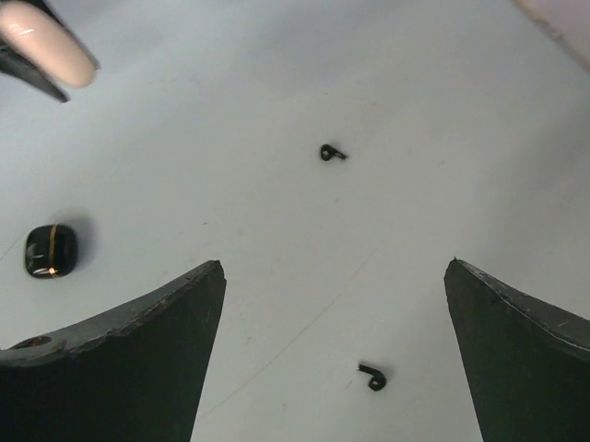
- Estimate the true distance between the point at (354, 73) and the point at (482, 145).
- Approx. 0.174 m
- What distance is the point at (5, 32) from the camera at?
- Approx. 0.233 m
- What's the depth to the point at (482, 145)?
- Approx. 0.439 m
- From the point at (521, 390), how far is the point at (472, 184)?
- Approx. 0.380 m
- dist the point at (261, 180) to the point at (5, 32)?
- Approx. 0.244 m
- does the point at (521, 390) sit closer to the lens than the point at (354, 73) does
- Yes
